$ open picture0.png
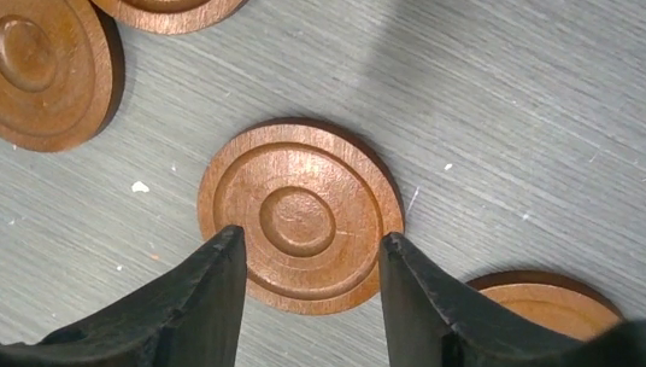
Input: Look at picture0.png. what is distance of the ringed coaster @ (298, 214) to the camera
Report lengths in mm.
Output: 270mm
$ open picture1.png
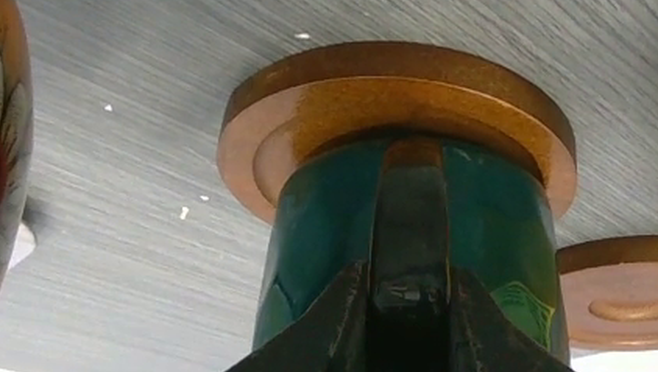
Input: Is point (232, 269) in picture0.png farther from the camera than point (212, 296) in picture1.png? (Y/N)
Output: N
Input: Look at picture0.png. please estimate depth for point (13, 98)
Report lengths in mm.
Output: 283mm
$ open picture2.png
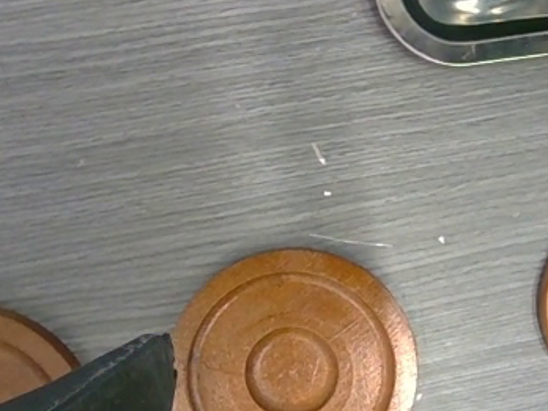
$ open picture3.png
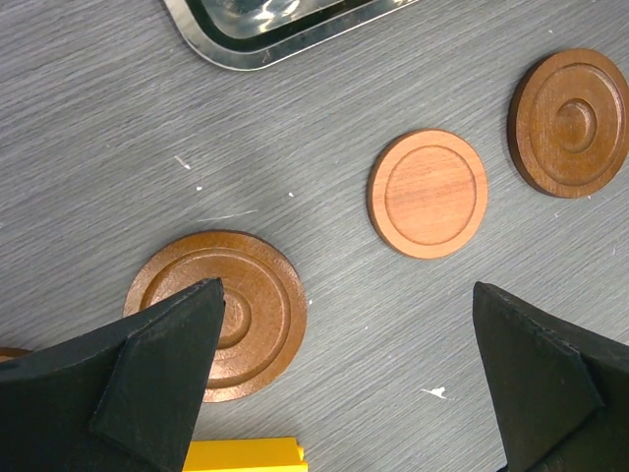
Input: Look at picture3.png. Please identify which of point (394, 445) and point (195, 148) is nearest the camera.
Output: point (195, 148)
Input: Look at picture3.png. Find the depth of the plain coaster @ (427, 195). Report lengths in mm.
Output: 288mm
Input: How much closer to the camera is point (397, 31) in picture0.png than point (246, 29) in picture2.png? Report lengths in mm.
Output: 80mm
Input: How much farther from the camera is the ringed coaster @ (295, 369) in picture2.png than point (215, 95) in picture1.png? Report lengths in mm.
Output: 100mm
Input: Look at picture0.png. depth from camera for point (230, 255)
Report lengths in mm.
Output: 125mm
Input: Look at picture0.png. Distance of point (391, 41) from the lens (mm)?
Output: 230mm
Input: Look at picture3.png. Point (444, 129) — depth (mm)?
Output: 285mm
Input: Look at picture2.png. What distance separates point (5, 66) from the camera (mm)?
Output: 310mm
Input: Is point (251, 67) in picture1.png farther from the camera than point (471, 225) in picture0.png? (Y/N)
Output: N
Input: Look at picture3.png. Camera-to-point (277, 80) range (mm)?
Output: 264mm
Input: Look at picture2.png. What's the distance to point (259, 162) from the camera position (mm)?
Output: 307mm
